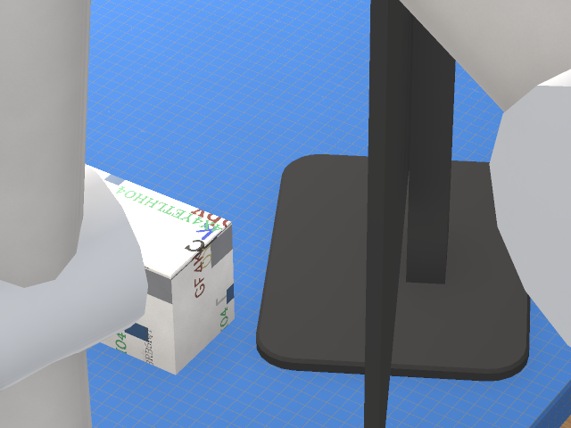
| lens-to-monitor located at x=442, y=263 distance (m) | 1.52 |
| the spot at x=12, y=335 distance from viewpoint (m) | 1.18 |
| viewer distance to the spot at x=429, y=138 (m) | 1.46 |
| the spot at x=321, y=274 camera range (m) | 1.54 |
